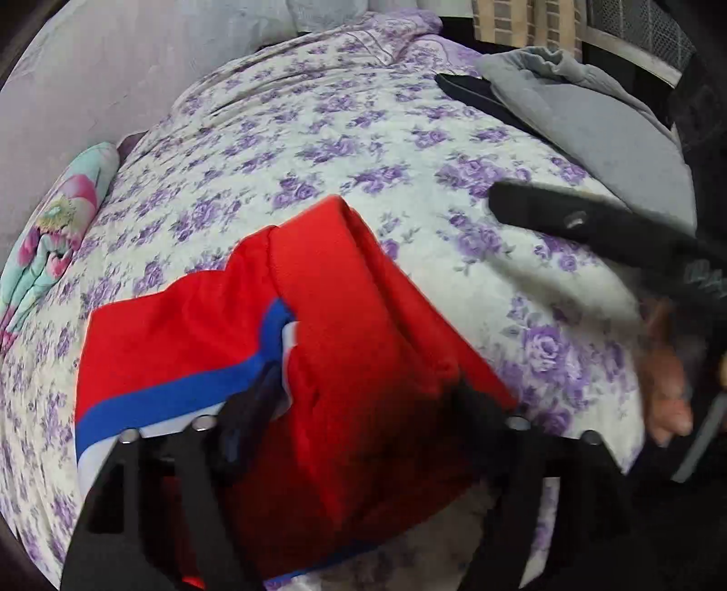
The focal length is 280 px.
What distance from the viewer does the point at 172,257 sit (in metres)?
0.220

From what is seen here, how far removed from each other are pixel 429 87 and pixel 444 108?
0.429 ft

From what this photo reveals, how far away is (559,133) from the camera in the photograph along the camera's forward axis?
20.2 centimetres

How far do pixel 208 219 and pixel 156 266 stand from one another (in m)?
0.071

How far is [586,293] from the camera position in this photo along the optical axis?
0.434ft

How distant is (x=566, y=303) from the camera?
0.432ft

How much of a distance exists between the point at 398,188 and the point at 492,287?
11.3 centimetres

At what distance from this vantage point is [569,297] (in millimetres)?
134

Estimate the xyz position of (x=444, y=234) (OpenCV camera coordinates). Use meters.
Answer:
(0.054, -0.042, 0.174)

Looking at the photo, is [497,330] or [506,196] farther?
[497,330]

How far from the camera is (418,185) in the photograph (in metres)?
0.211

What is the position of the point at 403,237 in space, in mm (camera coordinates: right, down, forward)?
(27, -40, 177)

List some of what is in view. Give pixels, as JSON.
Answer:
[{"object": "red pants", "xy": [317, 328]}]

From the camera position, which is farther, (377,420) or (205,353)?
(205,353)

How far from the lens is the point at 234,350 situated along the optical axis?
0.116m

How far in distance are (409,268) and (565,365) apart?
104 mm

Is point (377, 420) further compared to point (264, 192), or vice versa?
point (264, 192)

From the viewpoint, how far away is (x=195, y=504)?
38mm
